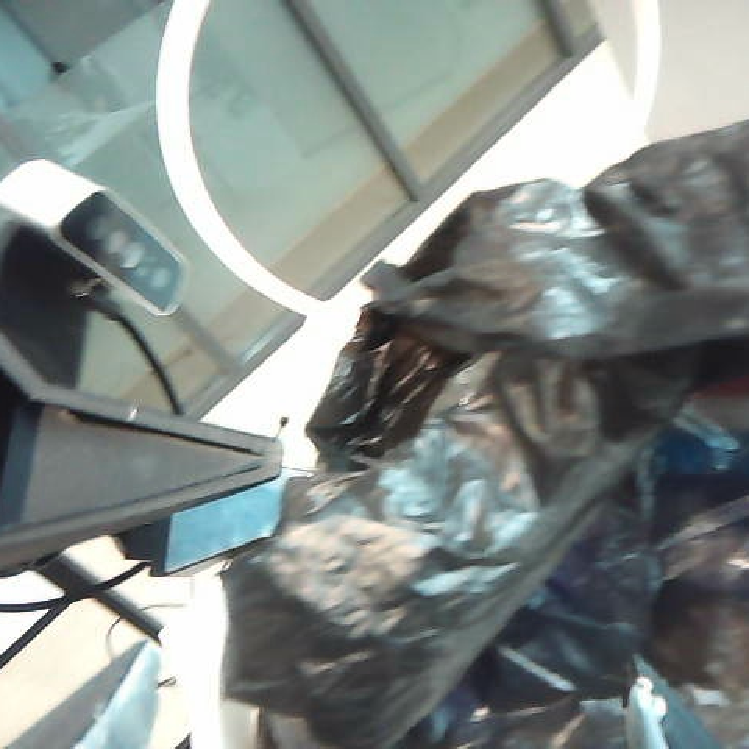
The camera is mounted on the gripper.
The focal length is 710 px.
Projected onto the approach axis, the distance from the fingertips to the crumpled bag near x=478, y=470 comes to 0.04 meters.
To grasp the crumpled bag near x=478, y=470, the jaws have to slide right.
